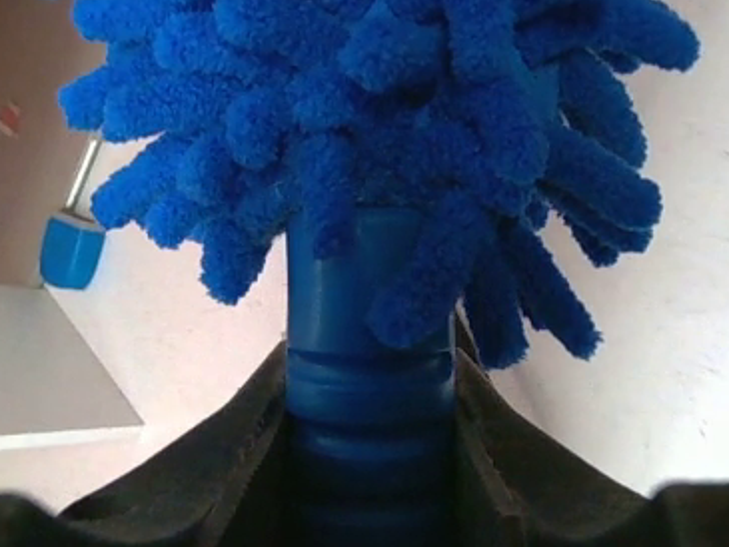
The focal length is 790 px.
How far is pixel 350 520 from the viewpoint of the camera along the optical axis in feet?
0.349

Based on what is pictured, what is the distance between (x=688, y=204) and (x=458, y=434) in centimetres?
25.2

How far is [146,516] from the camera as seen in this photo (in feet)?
0.236

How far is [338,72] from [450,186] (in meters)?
0.021

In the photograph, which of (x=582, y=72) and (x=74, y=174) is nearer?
(x=582, y=72)

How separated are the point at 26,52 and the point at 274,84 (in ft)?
1.912

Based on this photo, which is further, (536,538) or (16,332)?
(16,332)

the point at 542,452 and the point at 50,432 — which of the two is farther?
the point at 50,432

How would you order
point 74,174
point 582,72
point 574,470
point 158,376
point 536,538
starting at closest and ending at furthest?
point 536,538 → point 574,470 → point 582,72 → point 158,376 → point 74,174

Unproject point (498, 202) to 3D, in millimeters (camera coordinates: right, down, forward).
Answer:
(17, -9, 99)

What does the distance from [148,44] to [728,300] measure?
0.884 ft

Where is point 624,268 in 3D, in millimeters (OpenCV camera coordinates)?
(111, -2, 333)

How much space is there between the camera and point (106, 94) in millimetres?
105

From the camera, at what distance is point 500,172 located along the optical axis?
0.315ft

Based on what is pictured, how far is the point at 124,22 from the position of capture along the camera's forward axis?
0.104 m

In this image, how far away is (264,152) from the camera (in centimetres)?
9.9

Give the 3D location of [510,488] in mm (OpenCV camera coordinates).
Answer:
(15, 22, 81)

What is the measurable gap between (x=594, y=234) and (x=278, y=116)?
50 mm

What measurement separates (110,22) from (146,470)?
0.059 m

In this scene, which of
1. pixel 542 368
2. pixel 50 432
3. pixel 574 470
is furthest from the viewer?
pixel 50 432

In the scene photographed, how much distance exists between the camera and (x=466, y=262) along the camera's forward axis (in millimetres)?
103

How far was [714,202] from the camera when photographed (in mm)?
315

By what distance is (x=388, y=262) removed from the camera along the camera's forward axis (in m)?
0.105
